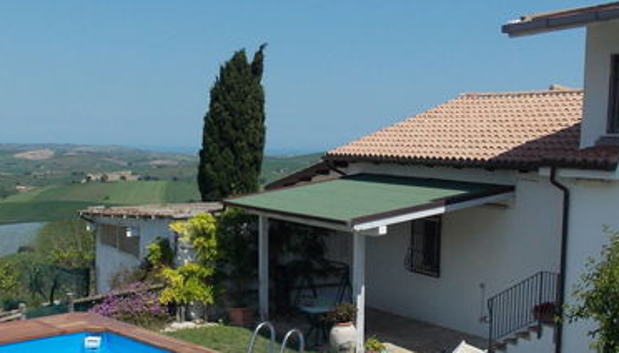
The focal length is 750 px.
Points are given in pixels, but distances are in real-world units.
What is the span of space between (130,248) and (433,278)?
389 inches

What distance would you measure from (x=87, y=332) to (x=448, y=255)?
8.65 m

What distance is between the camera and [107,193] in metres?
75.4

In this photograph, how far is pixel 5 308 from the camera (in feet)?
72.5

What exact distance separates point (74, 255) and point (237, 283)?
1077 centimetres

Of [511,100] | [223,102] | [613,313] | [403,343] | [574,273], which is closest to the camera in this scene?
[613,313]

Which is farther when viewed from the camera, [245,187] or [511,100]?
[245,187]

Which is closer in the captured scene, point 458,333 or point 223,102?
point 458,333

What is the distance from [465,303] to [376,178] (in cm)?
426

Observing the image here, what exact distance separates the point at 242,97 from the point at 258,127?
1263 millimetres

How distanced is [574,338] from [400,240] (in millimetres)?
6680

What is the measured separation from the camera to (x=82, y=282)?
982 inches

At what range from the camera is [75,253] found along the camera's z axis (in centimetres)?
2786

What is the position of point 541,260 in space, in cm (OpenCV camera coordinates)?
(487, 177, 1548)

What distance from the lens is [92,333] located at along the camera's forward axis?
14.3 m

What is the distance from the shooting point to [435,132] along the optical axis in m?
20.4

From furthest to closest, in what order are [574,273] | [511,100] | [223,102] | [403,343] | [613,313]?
[223,102]
[511,100]
[403,343]
[574,273]
[613,313]

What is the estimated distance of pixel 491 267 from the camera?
1683 cm

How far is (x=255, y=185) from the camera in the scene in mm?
29036

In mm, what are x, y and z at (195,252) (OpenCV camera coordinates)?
(-2925, 1959, 19166)

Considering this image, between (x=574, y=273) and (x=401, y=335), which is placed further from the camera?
(x=401, y=335)

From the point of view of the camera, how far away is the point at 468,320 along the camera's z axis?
693 inches

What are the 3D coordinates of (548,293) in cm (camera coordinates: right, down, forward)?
(492, 242, 1513)
